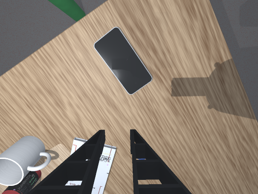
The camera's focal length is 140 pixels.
In terms of distance to the camera, which is greater: the spot at (171,139) or the phone located at (122,60)?
=> The spot at (171,139).
distance camera the mug located at (22,156)
Report lengths in mm.
=> Approx. 328mm.
What distance separates the bottle located at (21,187) from the camera? Report lengths in mm.
=> Approx. 354mm.
